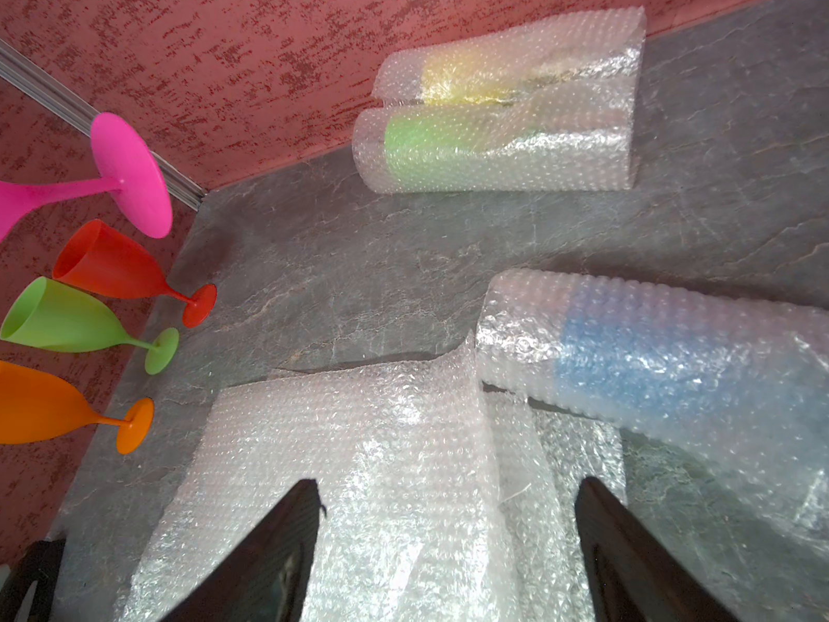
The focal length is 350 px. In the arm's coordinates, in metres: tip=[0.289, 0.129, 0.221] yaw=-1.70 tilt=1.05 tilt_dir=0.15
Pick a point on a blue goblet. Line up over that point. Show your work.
Blue goblet: pixel (625, 365)
Where the gripper would land: (559, 514)
Gap right in the picture ~ 0.058 m
Gap up in the picture ~ 0.073 m
Picture right, in the arm's axes = (cos(yaw), sin(yaw)) = (cos(-1.70), sin(-1.70)) = (-0.129, -0.992)
Picture up, in the arm's axes = (-sin(yaw), cos(yaw)) = (0.992, -0.129)
Move = gap right * picture right + gap up * picture up = 0.058 * (-0.129, -0.992) + 0.073 * (0.992, -0.129) = (0.065, -0.067) m
New position = tip + move = (0.289, 0.129) + (0.065, -0.067) = (0.354, 0.062) m
Length of the move = sqrt(0.065**2 + (-0.067)**2) = 0.093 m
Lined up before the move (within 0.02 m)? 0.093 >= 0.02, so no
